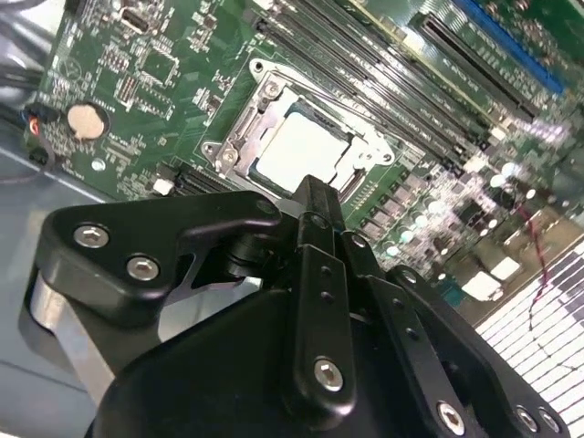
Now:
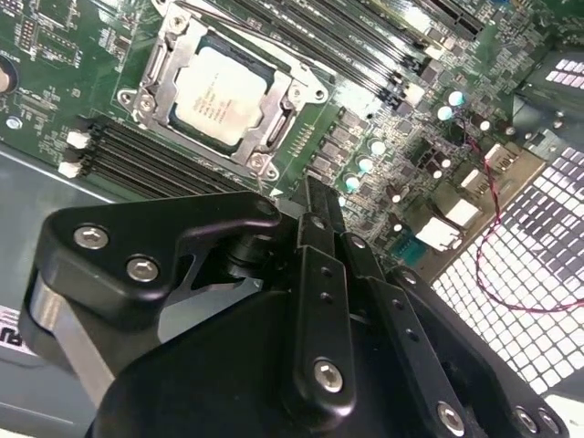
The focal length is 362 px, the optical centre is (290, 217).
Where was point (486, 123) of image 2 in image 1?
[532, 192]
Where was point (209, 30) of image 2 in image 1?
[299, 98]
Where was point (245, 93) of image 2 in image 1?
[323, 153]
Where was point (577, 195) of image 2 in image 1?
out of view
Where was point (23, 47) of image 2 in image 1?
[120, 100]
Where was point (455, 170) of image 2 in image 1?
[496, 228]
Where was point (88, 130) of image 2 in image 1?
[174, 178]
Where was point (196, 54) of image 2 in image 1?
[284, 117]
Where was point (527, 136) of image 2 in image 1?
[565, 203]
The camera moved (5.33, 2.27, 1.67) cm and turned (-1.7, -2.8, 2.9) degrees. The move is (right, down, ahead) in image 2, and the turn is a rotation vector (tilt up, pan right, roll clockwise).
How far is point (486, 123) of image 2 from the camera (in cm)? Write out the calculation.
In image 1: (532, 192)
Lens distortion: small
Corrected for the turn = (532, 192) rotated by (1.7, 2.8, -2.9) degrees = (557, 167)
Disparity in x = 557 − 486 = 71 px
Pixels from centre = 557 − 290 = 267 px
Depth = (focal length × move right − pixels from centre × move ahead) ÷ disparity = (362 × 5.33 − 267 × 1.67) ÷ 71 = (1929.46 − 445.89) ÷ 71 = 1483.57 ÷ 71 = 20.9 cm
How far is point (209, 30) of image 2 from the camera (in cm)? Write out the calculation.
In image 1: (299, 98)
Lens distortion: small
Corrected for the turn = (299, 98) rotated by (1.7, 2.8, -2.9) degrees = (311, 85)
Disparity in x = 311 − 209 = 102 px
Pixels from centre = 311 − 290 = 21 px
Depth = (focal length × move right − pixels from centre × move ahead) ÷ disparity = (362 × 5.33 − 21 × 1.67) ÷ 102 = (1929.46 − 35.07) ÷ 102 = 1894.39 ÷ 102 = 18.6 cm
